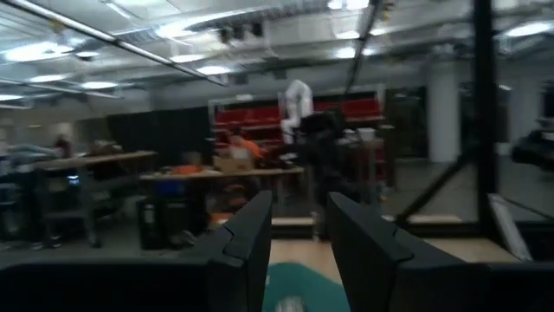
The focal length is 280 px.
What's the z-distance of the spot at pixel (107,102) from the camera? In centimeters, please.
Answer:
518.1
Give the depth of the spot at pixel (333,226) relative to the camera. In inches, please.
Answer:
3.8
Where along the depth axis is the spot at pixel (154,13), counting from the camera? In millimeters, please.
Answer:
4152
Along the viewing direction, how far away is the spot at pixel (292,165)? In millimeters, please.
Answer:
618
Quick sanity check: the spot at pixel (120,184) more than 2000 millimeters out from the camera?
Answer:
yep
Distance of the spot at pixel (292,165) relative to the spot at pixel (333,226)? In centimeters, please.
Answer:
52.1
